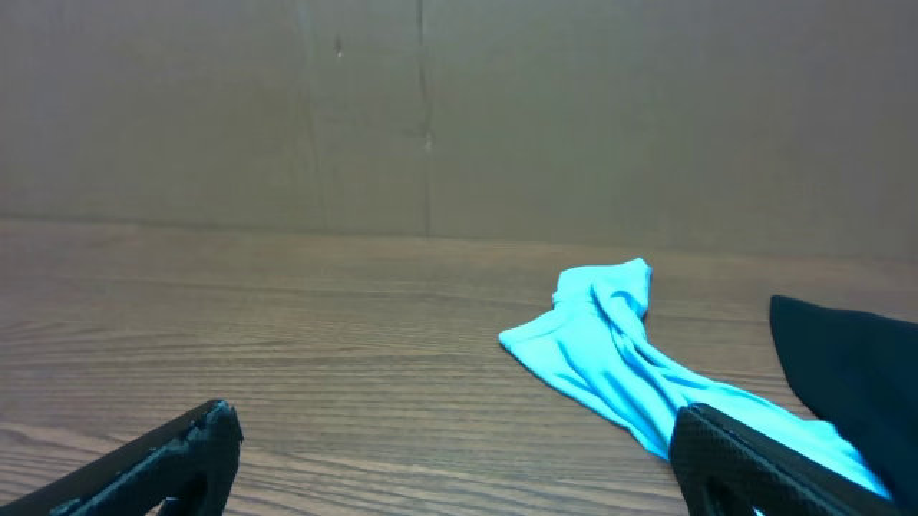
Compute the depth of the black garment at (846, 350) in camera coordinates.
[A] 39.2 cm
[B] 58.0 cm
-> [A]
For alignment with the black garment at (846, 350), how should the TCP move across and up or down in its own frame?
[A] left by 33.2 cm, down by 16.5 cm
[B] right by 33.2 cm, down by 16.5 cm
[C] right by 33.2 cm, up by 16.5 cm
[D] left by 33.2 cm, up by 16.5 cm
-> [B]
